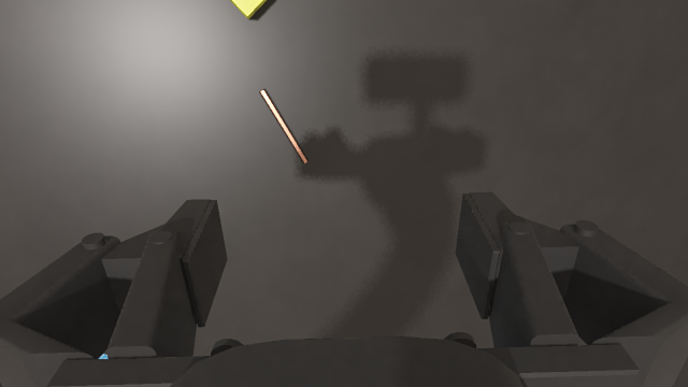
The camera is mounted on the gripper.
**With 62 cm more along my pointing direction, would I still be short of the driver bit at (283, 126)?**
no

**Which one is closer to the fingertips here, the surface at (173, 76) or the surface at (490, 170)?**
the surface at (173, 76)

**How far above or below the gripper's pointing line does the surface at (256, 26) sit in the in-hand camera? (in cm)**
1.2 cm up

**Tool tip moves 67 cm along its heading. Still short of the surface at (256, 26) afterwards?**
no

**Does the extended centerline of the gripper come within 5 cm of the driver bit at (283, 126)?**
no

